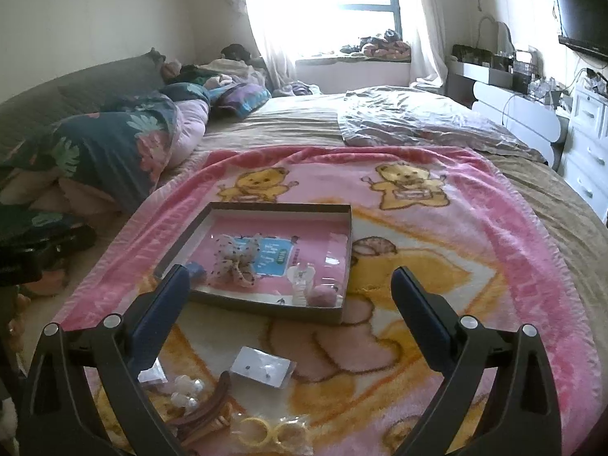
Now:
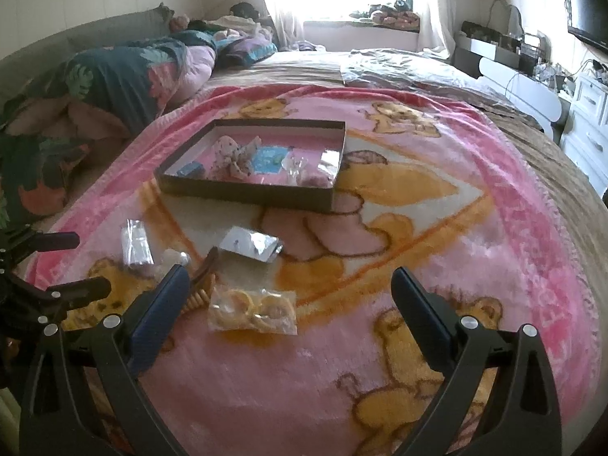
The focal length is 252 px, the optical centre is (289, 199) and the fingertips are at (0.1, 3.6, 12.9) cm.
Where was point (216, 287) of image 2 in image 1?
[234, 415]
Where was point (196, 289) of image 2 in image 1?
[215, 416]
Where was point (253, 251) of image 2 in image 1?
[265, 377]
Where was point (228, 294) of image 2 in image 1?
[246, 421]
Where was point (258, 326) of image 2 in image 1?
[277, 449]
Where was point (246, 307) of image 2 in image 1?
[265, 433]
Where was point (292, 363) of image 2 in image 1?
out of view
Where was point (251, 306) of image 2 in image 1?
[269, 433]
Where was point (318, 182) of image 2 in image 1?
[327, 298]
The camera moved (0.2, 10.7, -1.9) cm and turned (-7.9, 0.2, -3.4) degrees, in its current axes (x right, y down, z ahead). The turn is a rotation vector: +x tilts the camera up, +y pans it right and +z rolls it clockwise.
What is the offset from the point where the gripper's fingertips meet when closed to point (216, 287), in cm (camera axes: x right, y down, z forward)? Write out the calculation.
Match in image 1: (234, 415)
Lens distortion: too large to triangulate
Estimated depth ≈ 23.4 cm
Right of the camera ≈ -7.3 cm
Down from the camera ≈ 8.8 cm
From the fingertips = (right, down, depth) − fingertips = (-7.3, 8.8, 23.4) − (0.1, 3.6, 12.9) = (-7.4, 5.2, 10.5) cm
Is that point where the fingertips would close? no
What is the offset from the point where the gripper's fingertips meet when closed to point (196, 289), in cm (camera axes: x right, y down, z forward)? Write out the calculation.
Match in image 1: (215, 416)
Lens distortion: too large to triangulate
Estimated depth ≈ 23.2 cm
Right of the camera ≈ -9.5 cm
Down from the camera ≈ 9.2 cm
From the fingertips = (right, down, depth) − fingertips = (-9.5, 9.2, 23.2) − (0.1, 3.6, 12.9) = (-9.6, 5.6, 10.3) cm
Is that point where the fingertips would close? no
